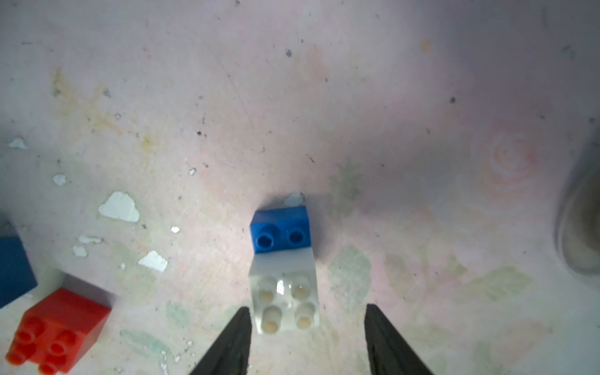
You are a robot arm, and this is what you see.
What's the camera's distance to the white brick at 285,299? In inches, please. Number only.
4
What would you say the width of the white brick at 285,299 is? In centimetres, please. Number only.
3
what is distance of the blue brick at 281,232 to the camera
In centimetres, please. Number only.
11
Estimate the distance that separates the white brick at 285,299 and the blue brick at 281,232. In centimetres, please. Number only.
3
